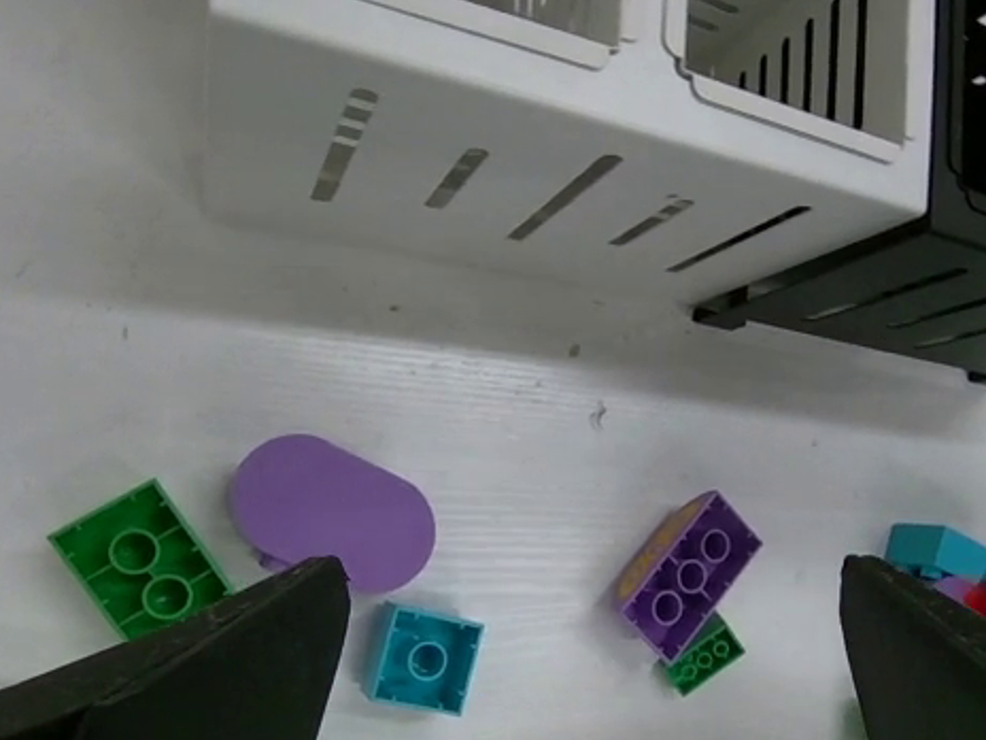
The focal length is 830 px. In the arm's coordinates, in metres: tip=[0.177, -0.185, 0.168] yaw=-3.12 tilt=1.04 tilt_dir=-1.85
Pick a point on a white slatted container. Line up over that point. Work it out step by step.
White slatted container: at (568, 122)
Spot straight below the gripper: (416, 565)
Gap right in the picture ≈ 0.011 m
Gap up in the picture ≈ 0.105 m
Picture right, in the arm's axes = (cos(yaw), sin(yaw)) = (cos(-3.12), sin(-3.12)) = (-1.000, -0.022)
Picture up, in the arm's axes = (-sin(yaw), cos(yaw)) = (0.022, -1.000)
Move = gap right * picture right + gap up * picture up = 0.011 * (-1.000, -0.022) + 0.105 * (0.022, -1.000) = (-0.009, -0.105) m
New position = tip + move = (0.177, -0.185) + (-0.009, -0.105) = (0.168, -0.290) m
Length of the move = sqrt((-0.009)^2 + (-0.105)^2) = 0.105 m
Lined up before moving (within 0.02 m)? 0.105 >= 0.02, so no
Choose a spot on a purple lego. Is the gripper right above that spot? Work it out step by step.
Purple lego: at (702, 547)
Spot straight below the gripper: (416, 565)
Gap right in the picture ≈ 0.114 m
Gap up in the picture ≈ 0.006 m
Picture right, in the arm's axes = (cos(yaw), sin(yaw)) = (cos(-3.12), sin(-3.12)) = (-1.000, -0.022)
Picture up, in the arm's axes = (-sin(yaw), cos(yaw)) = (0.022, -1.000)
Move = gap right * picture right + gap up * picture up = 0.114 * (-1.000, -0.022) + 0.006 * (0.022, -1.000) = (-0.114, -0.009) m
New position = tip + move = (0.177, -0.185) + (-0.114, -0.009) = (0.063, -0.194) m
Length of the move = sqrt((-0.114)^2 + (-0.009)^2) = 0.114 m
Lined up (within 0.02 m)? 0.114 >= 0.02, so no
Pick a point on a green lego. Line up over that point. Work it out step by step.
Green lego: at (134, 556)
Spot straight below the gripper: (416, 565)
Gap right in the picture ≈ -0.080 m
Gap up in the picture ≈ 0.004 m
Picture right, in the arm's axes = (cos(yaw), sin(yaw)) = (cos(-3.12), sin(-3.12)) = (-1.000, -0.022)
Picture up, in the arm's axes = (-sin(yaw), cos(yaw)) = (0.022, -1.000)
Move = gap right * picture right + gap up * picture up = -0.080 * (-1.000, -0.022) + 0.004 * (0.022, -1.000) = (0.080, -0.002) m
New position = tip + move = (0.177, -0.185) + (0.080, -0.002) = (0.257, -0.187) m
Length of the move = sqrt(0.080^2 + (-0.002)^2) = 0.080 m
Lined up before moving (within 0.02 m)? 0.080 >= 0.02, so no
